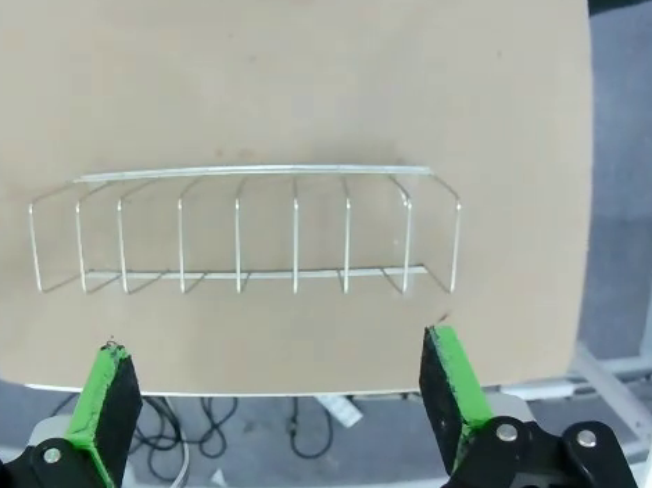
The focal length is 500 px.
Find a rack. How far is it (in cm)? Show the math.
Location: (321, 187)
Edge pixels: (244, 291), (245, 166)
Apparent size = sqrt((245 - 244)^2 + (291 - 166)^2) = 125 px
Physical size: about 10.7 cm
Depth = focal length * physical size / apparent size = 500 * 10.7 / 125 = 42.8 cm
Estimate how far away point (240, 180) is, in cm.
41.3
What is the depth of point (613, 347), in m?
1.403
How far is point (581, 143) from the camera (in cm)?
39.9
